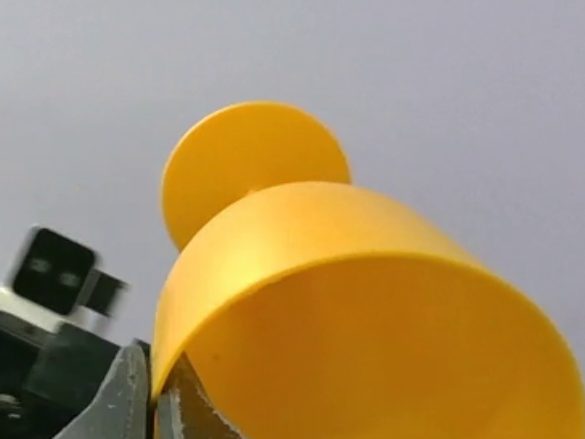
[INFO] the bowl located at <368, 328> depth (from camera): 17.5 cm
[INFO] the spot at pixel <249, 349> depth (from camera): 17.4 cm
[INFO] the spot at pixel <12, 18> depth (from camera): 65.7 cm
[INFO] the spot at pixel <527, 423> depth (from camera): 14.8 cm
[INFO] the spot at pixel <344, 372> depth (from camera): 17.6 cm
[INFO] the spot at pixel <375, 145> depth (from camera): 71.0 cm
